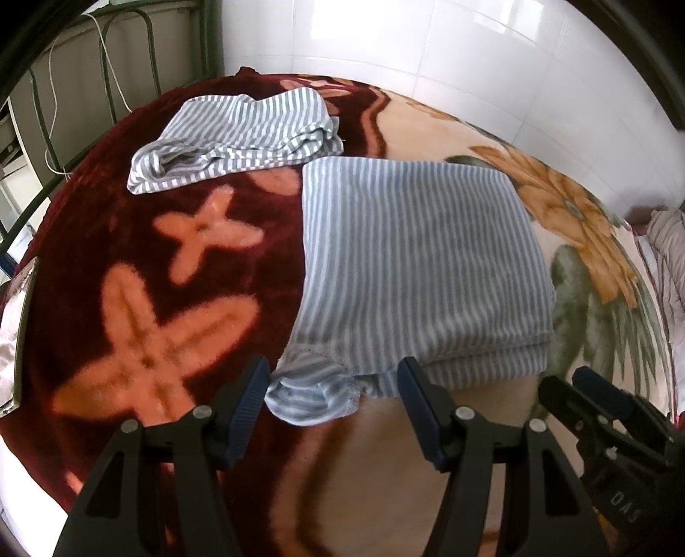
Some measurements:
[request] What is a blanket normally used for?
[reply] keeping warm in bed
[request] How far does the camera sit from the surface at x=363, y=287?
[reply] Close to 155 millimeters.
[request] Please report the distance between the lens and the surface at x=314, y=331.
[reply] Maybe 134 millimeters.
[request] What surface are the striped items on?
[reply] a floral-patterned blanket
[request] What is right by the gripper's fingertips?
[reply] striped fabric
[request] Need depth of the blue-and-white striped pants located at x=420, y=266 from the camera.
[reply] The camera is 171 millimeters from the blue-and-white striped pants located at x=420, y=266.
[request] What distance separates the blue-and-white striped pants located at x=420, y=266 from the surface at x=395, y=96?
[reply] Just about 520 millimeters.
